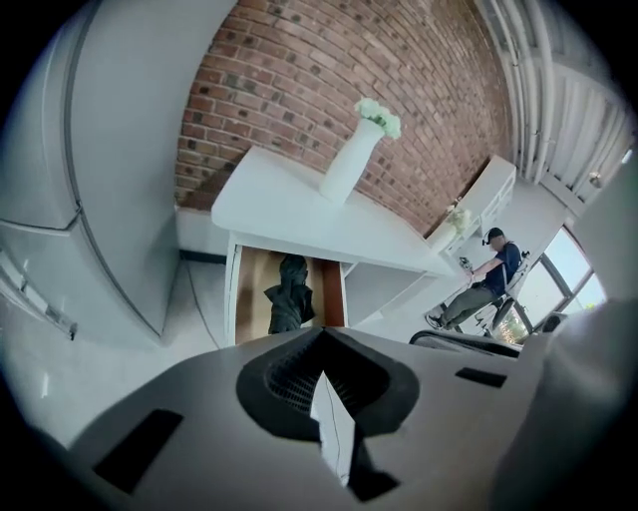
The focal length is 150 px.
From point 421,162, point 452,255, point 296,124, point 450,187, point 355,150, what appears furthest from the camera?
point 452,255

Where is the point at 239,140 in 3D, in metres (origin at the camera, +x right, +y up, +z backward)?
(-0.344, 0.481, -0.509)

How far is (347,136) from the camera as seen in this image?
24.69 inches

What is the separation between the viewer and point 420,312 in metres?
1.55

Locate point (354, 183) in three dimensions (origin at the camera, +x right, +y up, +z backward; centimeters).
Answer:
(9.9, 20.5, -41.4)

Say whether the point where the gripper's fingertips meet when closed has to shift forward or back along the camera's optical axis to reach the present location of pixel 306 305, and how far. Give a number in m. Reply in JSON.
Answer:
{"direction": "forward", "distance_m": 0.209}

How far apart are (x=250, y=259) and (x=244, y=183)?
219mm

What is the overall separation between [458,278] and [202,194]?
208.9 centimetres

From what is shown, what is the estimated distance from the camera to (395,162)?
2.613 ft

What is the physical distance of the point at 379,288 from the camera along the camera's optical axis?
0.89 metres

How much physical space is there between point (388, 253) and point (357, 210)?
215mm

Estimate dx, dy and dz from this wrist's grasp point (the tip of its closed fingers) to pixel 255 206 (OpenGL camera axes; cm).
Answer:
(-11.0, 12.7, -11.1)

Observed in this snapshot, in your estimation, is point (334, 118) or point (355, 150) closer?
point (355, 150)

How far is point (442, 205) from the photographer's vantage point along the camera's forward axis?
1.24 m

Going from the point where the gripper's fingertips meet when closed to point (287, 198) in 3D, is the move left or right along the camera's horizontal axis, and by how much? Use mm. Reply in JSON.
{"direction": "left", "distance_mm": 76}

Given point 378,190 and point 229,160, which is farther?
point 378,190

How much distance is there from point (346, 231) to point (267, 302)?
282 mm

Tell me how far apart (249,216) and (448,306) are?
228.5 centimetres

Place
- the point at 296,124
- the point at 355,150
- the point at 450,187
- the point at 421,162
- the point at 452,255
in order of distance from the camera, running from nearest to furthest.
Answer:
the point at 355,150 < the point at 296,124 < the point at 421,162 < the point at 450,187 < the point at 452,255

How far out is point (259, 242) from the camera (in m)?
0.27

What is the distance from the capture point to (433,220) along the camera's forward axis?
1.37 metres

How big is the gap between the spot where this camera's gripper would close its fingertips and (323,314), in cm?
38.9

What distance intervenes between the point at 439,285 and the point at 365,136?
1.56 metres

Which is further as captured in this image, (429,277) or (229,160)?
(429,277)

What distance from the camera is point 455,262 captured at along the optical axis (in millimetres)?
1251

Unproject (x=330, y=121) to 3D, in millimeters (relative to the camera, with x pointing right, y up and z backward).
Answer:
(45, 600, -557)

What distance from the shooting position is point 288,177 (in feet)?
1.34
